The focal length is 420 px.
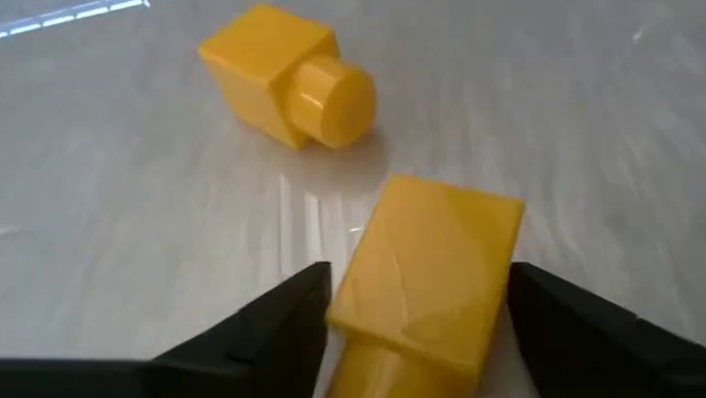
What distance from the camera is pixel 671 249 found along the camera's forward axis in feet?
0.352

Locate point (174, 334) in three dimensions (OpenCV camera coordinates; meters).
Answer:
(-0.052, 0.040, 0.123)

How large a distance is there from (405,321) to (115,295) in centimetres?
10.4

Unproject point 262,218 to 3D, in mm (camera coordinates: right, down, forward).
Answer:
(-30, 7, 140)

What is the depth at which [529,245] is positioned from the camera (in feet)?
0.381

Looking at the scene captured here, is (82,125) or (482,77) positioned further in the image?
(82,125)

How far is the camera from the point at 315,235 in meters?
0.132

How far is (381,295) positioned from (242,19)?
0.114m

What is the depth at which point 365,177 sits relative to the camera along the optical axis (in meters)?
0.142

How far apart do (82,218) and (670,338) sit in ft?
0.582

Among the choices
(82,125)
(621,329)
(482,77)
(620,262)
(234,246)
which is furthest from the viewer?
(82,125)

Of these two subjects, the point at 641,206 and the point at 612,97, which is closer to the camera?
the point at 641,206

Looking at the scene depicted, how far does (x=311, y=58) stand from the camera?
0.436ft

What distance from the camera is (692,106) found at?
13.1 centimetres

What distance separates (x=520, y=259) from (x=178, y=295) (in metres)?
0.103

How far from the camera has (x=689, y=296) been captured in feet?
0.327

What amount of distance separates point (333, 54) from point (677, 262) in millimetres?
117

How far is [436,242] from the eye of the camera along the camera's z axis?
8.4 centimetres

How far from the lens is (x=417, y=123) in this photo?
15.1 centimetres

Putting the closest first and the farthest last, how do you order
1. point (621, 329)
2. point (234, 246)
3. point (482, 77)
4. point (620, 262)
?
point (621, 329) → point (620, 262) → point (234, 246) → point (482, 77)

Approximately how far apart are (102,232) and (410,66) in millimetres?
131

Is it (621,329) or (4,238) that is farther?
(4,238)

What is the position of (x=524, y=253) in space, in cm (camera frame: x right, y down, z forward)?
(4.8, 1.5, 11.5)
